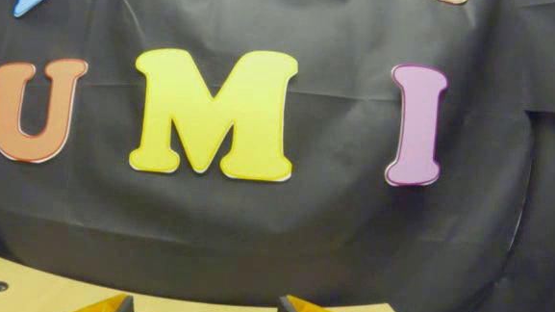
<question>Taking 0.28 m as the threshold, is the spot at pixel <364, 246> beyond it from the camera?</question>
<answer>Yes</answer>
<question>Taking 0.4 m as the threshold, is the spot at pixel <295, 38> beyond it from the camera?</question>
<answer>Yes</answer>
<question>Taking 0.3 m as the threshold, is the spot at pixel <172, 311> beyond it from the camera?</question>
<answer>Yes</answer>
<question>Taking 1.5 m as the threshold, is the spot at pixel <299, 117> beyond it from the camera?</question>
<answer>No</answer>
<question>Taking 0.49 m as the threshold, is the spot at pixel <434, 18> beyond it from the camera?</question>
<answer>Yes</answer>
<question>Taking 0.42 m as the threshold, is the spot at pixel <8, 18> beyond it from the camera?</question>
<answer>Yes</answer>
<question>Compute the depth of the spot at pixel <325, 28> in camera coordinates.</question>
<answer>0.682 m</answer>
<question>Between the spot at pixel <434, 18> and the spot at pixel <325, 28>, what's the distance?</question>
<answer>0.359 m</answer>
